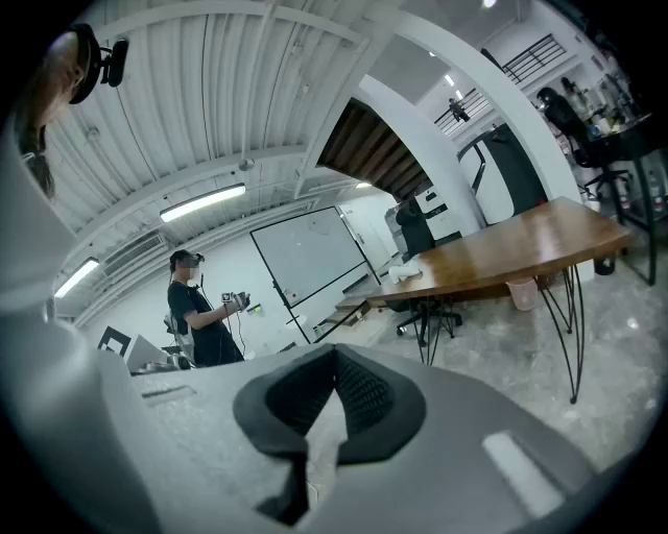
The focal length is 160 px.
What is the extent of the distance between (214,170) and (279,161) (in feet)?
3.496

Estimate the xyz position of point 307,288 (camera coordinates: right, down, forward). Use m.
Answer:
(-0.291, 0.231, 1.604)

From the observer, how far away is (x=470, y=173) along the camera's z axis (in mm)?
1174

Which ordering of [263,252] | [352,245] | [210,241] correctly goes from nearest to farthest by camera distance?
[263,252]
[352,245]
[210,241]

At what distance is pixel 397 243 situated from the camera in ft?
9.366

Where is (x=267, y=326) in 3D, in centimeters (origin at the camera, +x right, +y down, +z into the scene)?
(-127.8, 115.0, 273.0)

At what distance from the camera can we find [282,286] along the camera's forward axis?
1.488 m

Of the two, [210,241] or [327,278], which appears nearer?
[327,278]

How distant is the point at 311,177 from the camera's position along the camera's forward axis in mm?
3017

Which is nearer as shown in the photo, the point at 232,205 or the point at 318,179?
the point at 232,205

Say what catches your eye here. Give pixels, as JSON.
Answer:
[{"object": "table", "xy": [502, 250]}, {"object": "person", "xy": [204, 323]}]

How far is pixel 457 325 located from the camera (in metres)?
1.106

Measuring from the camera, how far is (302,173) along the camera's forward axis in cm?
247.9

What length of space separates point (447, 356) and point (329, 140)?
3.163 m

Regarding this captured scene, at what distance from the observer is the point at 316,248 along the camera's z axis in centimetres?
178.2

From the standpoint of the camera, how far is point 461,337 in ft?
3.181

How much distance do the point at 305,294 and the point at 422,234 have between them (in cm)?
122.8

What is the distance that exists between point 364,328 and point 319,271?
1.085m
